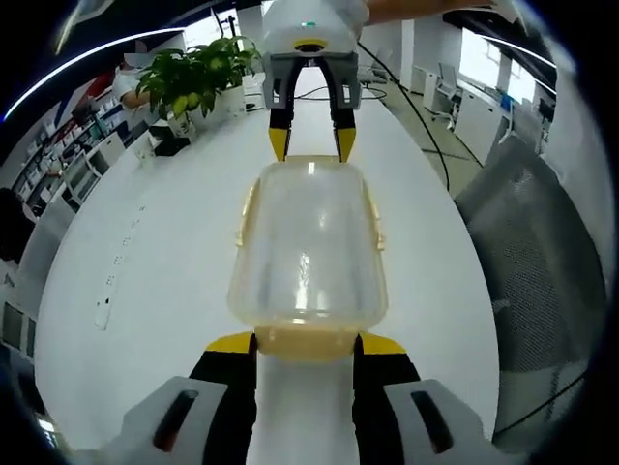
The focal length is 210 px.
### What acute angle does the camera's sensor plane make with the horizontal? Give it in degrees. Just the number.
37

